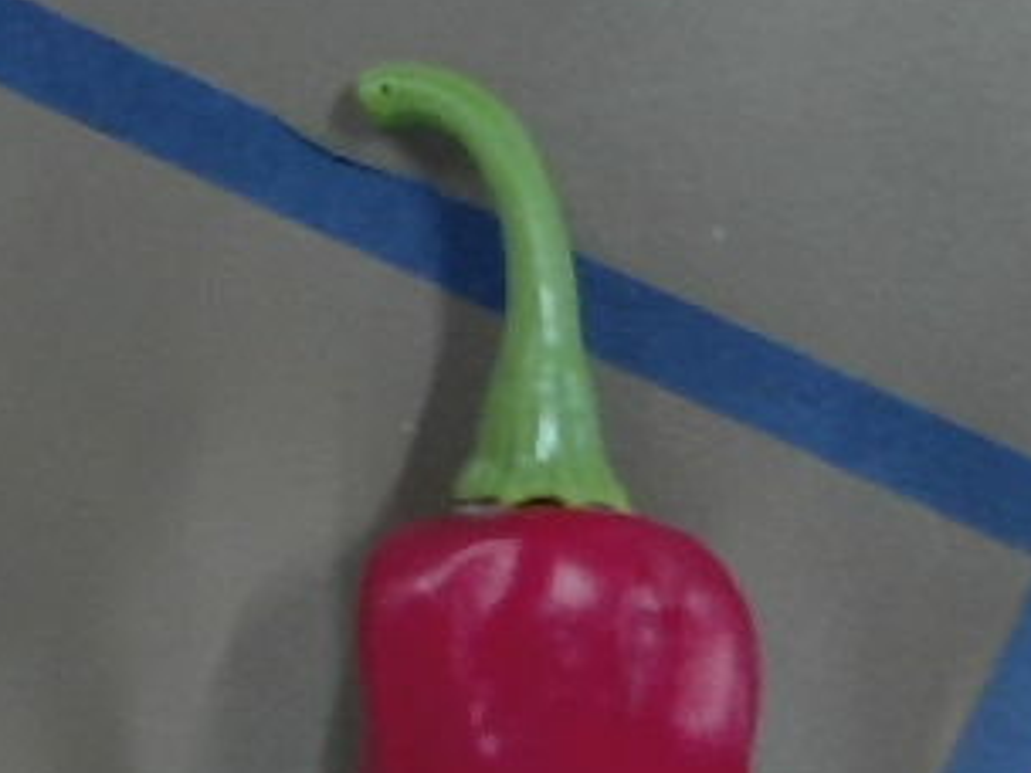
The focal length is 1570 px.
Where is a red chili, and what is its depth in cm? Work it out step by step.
Pixel: (554, 645)
Edge pixels: (363, 591), (749, 610)
Apparent span = sqrt((749 - 363)^2 + (610 - 591)^2) = 386 px
Real span ≈ 3.9 cm
Distance = focal length * real span / apparent span = 1570 * 3.9 / 386 = 15.9 cm
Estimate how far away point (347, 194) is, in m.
0.177
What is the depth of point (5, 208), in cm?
17.8
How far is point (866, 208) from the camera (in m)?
0.175
